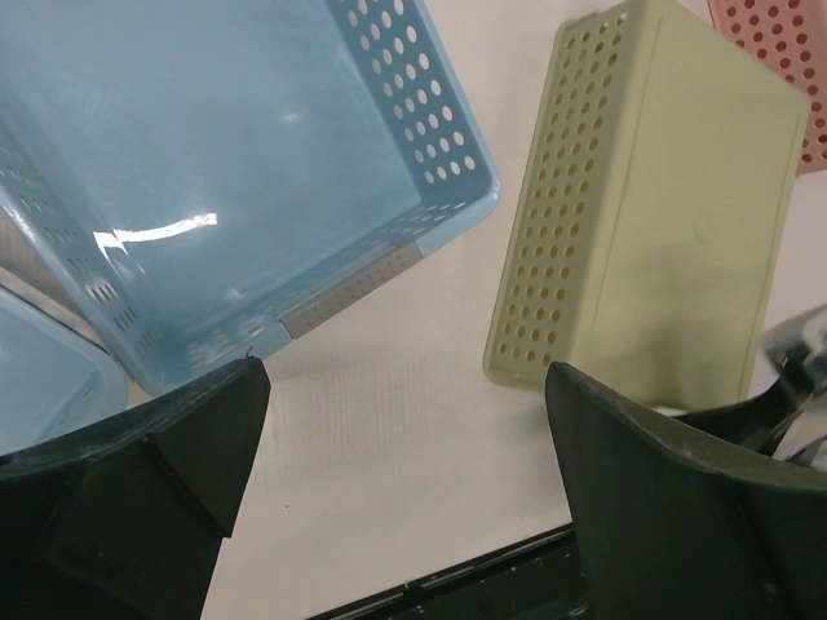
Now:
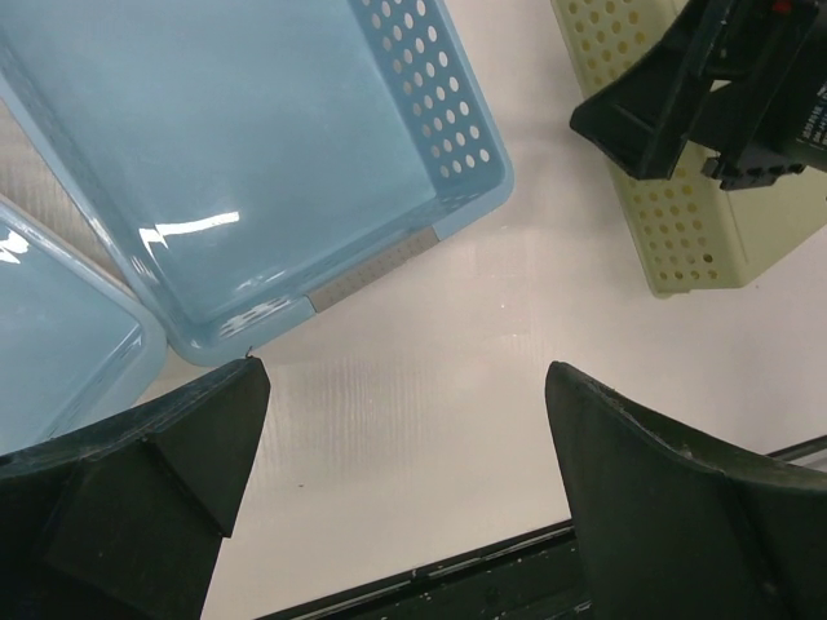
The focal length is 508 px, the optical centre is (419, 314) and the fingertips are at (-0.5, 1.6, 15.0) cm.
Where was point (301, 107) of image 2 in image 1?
[276, 111]
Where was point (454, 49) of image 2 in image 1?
[435, 51]
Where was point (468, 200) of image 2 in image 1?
[453, 211]
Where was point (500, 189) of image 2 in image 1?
[486, 199]
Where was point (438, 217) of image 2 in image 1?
[422, 231]
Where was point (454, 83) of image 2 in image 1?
[436, 86]
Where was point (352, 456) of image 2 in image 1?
[339, 473]
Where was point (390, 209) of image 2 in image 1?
[374, 217]
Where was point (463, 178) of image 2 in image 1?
[448, 185]
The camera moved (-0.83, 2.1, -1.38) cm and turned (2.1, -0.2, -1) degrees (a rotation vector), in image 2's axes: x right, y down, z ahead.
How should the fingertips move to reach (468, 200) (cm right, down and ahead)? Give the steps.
Match in image 1: (453, 211)
Lens distortion: small
With the camera's turn undone = (453, 211) rotated by (-2.1, 0.2, 1) degrees = (456, 231)
Shift in y = 231 - 200 = 31 px
Pixels from centre = 231 - 314 = -83 px
Depth = (focal length · move down - pixels from centre · move ahead) / shift = (508 · 2.1 - (-83) · (-1.38)) / 31 = (1066.8 - 114.54) / 31 = 952.26 / 31 = 30.7 cm
Right of the camera = (x - centre x) · depth / focal length = (468 - 419) · 30.7 / 508 = 3.0 cm
Down from the camera = (y - centre y) · depth / focal length = (200 - 314) · 30.7 / 508 = -6.9 cm
From the fingertips = (right, down, depth) - fingertips = (3.0, -6.9, 30.7) - (-0.5, 1.6, 15.0) = (3.5, -8.5, 15.7) cm
Between the fingers? no
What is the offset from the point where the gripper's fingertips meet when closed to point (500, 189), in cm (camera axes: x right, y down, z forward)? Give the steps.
Match in image 1: (486, 199)
Lens distortion: small
With the camera's turn undone = (486, 199) rotated by (-2.1, 0.2, 1) degrees = (489, 220)
Shift in y = 220 - 189 = 31 px
Pixels from centre = 220 - 314 = -94 px
Depth = (focal length · move down - pixels from centre · move ahead) / shift = (508 · 2.1 - (-94) · (-1.38)) / 31 = (1066.8 - 129.72) / 31 = 937.08 / 31 = 30.2 cm
Right of the camera = (x - centre x) · depth / focal length = (500 - 419) · 30.2 / 508 = 4.8 cm
Down from the camera = (y - centre y) · depth / focal length = (189 - 314) · 30.2 / 508 = -7.4 cm
From the fingertips = (right, down, depth) - fingertips = (4.8, -7.4, 30.2) - (-0.5, 1.6, 15.0) = (5.3, -9.0, 15.2) cm
Between the fingers? no
